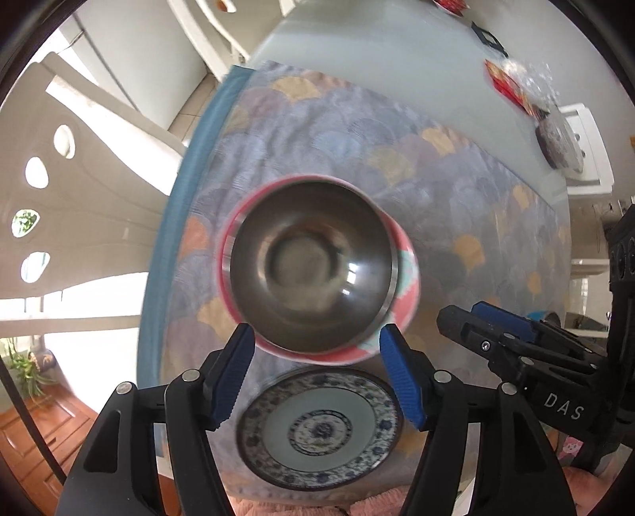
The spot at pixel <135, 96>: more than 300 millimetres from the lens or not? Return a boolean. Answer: true
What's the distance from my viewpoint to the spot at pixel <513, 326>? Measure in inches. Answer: 4.7 inches, roughly.
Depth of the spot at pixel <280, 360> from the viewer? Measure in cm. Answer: Depth: 21.3 centimetres.
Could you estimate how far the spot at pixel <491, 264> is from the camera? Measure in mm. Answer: Roughly 265 millimetres.
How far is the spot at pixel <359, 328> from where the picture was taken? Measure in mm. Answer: It's roughly 165 millimetres from the lens.
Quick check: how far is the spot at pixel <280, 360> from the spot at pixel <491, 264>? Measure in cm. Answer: Estimated: 28.5 centimetres.
